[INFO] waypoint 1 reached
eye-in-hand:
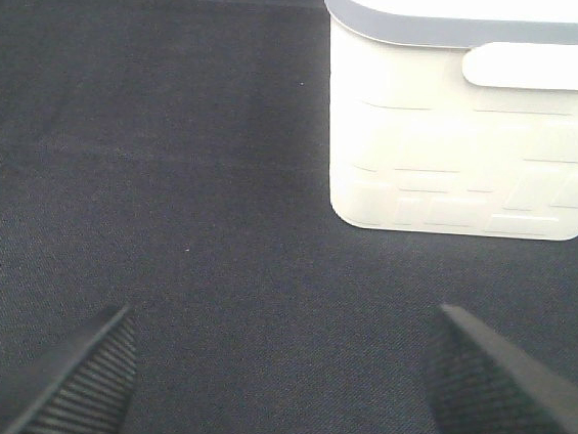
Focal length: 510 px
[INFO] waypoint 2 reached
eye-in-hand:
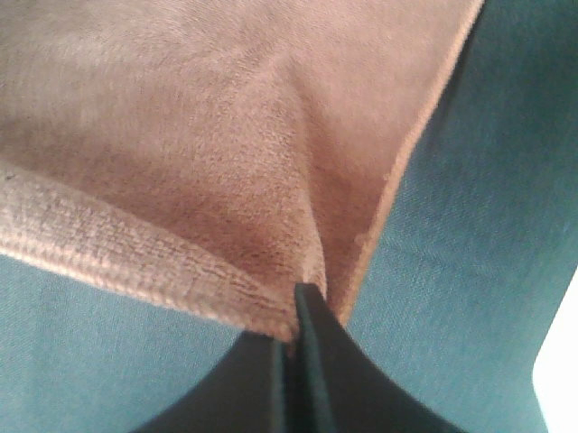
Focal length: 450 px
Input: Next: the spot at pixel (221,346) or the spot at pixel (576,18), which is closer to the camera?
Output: the spot at pixel (576,18)
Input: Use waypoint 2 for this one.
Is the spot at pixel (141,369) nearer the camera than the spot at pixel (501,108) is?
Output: no
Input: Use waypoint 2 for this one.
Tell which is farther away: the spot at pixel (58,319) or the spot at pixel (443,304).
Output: the spot at pixel (58,319)
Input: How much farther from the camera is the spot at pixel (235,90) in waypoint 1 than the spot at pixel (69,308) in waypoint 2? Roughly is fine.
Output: 0.23 m
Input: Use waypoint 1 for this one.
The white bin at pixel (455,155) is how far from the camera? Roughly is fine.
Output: 0.36 m
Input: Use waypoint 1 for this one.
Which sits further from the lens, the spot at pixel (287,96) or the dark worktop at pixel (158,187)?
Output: the spot at pixel (287,96)
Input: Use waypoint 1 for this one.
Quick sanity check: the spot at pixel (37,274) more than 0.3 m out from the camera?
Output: yes
